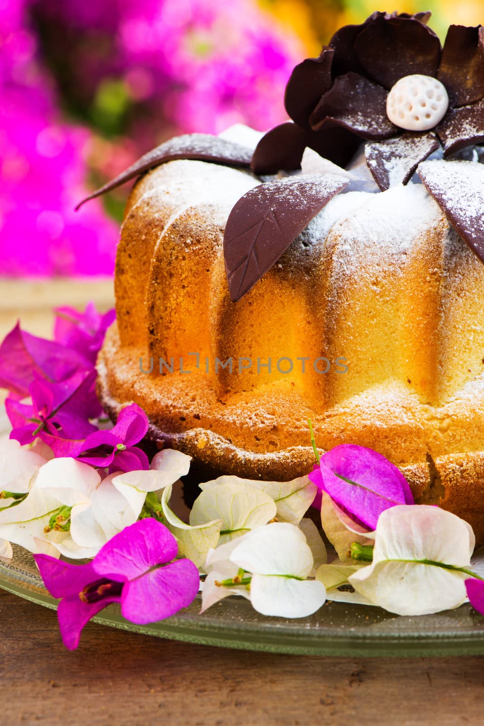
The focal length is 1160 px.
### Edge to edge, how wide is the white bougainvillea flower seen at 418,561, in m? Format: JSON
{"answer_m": 0.033}

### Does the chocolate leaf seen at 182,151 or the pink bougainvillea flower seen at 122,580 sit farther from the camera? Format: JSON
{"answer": "chocolate leaf"}

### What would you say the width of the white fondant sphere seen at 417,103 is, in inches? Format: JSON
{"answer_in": 0.8}

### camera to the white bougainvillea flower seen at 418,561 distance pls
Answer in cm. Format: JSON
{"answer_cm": 31.1}

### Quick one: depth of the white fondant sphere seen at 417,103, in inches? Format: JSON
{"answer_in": 14.4}

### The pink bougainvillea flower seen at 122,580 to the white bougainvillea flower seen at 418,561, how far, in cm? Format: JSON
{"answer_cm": 7.9}

